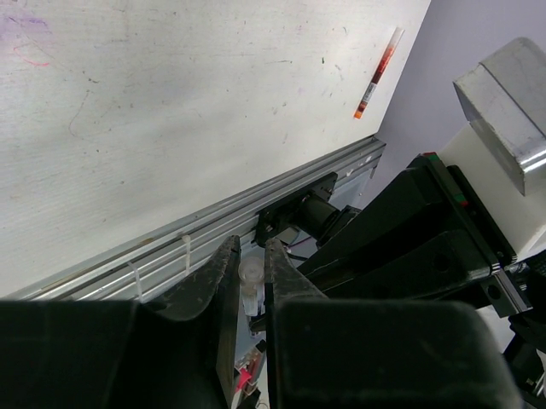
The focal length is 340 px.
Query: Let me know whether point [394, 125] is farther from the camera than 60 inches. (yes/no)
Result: No
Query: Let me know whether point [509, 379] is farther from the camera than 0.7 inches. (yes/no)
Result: Yes
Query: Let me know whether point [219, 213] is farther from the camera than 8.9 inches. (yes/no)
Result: Yes
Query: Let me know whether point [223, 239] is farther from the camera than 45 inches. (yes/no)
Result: No
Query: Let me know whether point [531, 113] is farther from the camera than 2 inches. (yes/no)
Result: Yes
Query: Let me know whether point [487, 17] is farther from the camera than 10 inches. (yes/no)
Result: Yes
